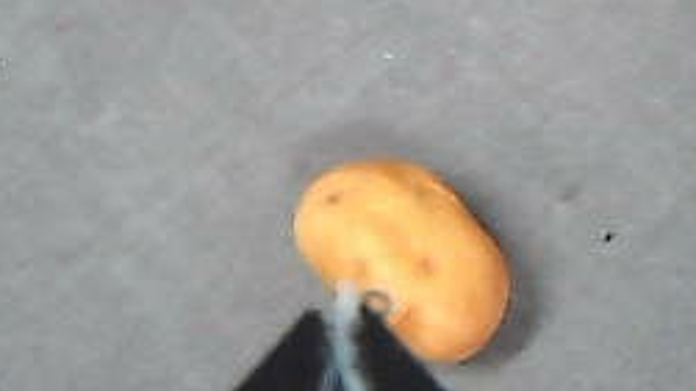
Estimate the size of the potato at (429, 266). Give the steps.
Actual span ≈ 8.9 cm
Edge pixels: (317, 180), (501, 322)
Apparent span = √((501 − 317)² + (322 − 180)²) = 232 px
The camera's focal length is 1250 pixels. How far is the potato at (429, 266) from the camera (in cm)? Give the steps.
Distance from the camera = focal length × actual span / apparent span = 1250 × 8.9 / 232 = 48.0 cm
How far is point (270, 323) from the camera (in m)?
0.508
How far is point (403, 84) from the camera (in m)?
0.558
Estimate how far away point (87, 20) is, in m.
0.574
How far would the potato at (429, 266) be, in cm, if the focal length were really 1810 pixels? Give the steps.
Distance from the camera = focal length × actual span / apparent span = 1810 × 8.9 / 232 = 69.4 cm
